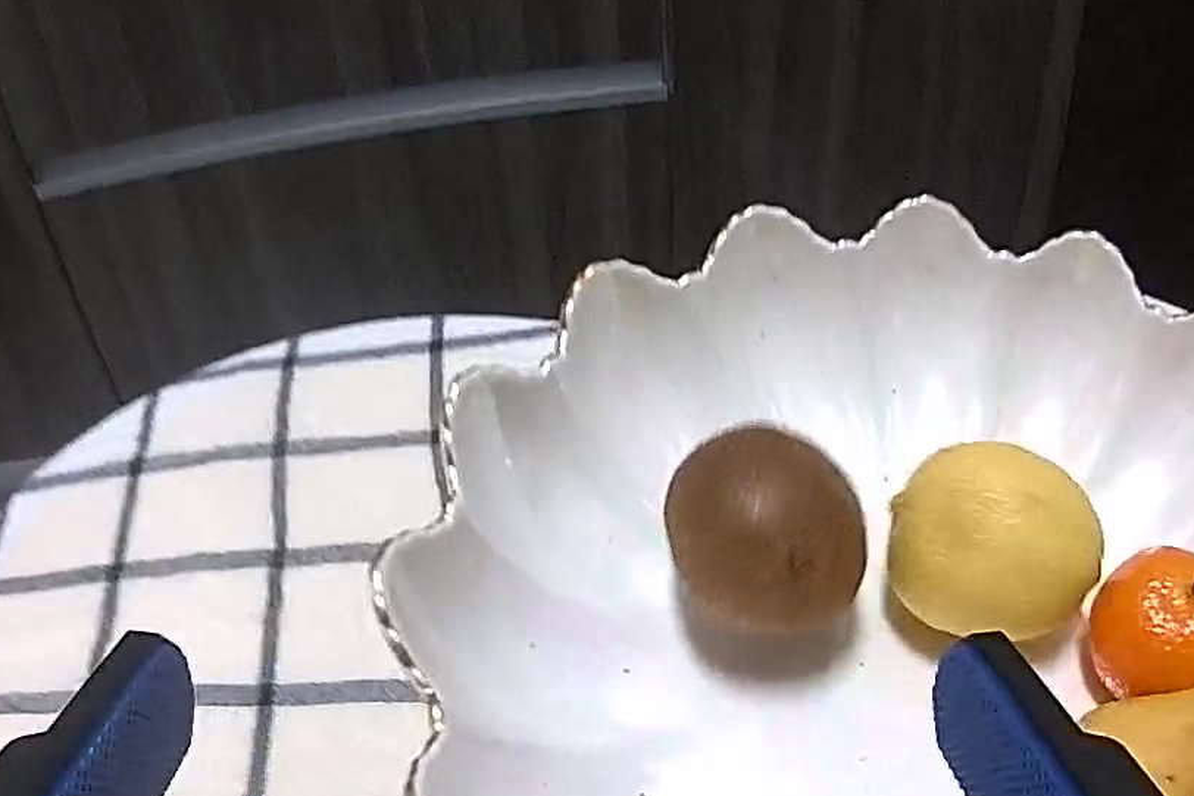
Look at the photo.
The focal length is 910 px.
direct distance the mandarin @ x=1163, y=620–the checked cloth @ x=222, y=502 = 306mm
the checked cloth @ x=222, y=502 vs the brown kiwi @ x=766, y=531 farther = the checked cloth
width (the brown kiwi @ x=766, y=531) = 49mm
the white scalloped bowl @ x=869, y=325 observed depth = 303mm
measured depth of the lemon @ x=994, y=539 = 210mm
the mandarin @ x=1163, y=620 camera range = 192mm
